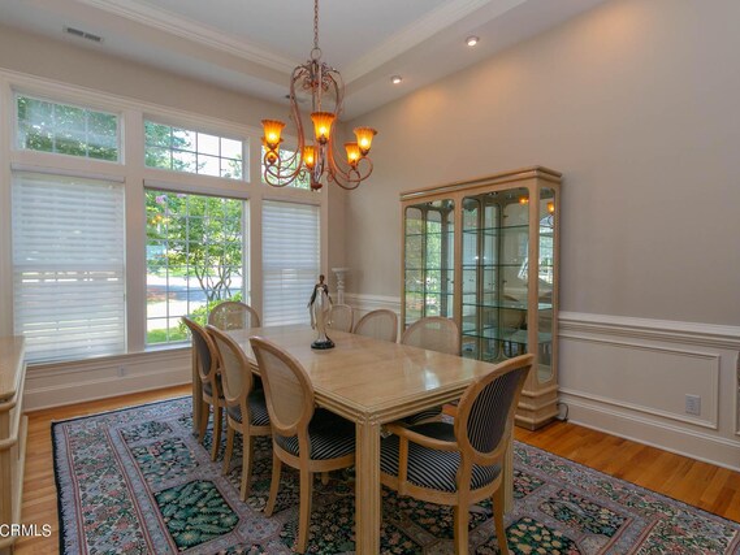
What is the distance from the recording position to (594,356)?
3.17m

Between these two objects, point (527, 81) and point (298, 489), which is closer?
point (298, 489)

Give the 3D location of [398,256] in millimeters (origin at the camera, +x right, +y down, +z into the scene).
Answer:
(330, -246, 4677)

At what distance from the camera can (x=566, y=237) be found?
131 inches

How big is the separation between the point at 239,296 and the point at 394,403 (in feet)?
11.4

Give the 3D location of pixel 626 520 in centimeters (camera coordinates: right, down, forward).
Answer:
(127, 121, 203)

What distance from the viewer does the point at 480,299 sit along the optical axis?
3654mm

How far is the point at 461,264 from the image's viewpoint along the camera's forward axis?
366 centimetres

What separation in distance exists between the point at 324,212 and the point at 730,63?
12.9 ft

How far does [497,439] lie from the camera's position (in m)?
1.62

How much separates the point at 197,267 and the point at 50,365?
1587mm

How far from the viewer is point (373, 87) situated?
4.34 meters

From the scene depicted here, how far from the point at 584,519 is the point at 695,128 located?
99.5 inches

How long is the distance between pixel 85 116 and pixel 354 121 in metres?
3.05

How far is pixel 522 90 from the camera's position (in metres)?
3.54

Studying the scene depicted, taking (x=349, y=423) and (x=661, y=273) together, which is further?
(x=661, y=273)

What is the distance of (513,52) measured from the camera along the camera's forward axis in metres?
3.60

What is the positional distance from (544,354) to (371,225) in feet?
8.51

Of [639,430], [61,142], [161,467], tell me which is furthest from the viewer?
[61,142]

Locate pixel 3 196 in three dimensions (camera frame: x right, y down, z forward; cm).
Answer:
(-305, -67, 313)

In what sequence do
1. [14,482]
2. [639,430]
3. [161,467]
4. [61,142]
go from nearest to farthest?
[14,482], [161,467], [639,430], [61,142]

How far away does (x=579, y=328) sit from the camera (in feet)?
10.6
